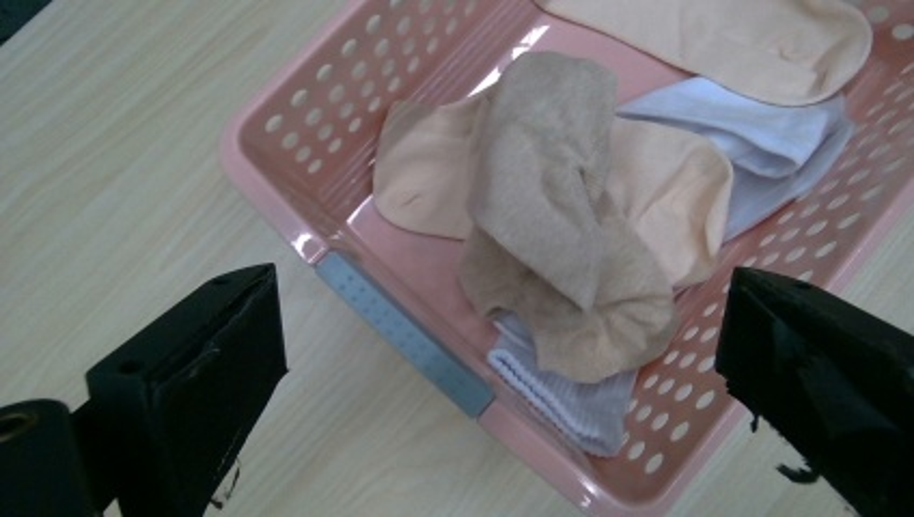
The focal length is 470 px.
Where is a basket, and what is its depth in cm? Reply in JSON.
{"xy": [421, 50], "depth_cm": 24.2}
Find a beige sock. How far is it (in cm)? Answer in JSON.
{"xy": [781, 48], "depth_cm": 25.4}
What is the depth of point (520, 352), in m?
0.215
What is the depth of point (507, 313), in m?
0.224
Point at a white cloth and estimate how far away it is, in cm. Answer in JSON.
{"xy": [781, 143], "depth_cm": 21.4}
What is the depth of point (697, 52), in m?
0.257
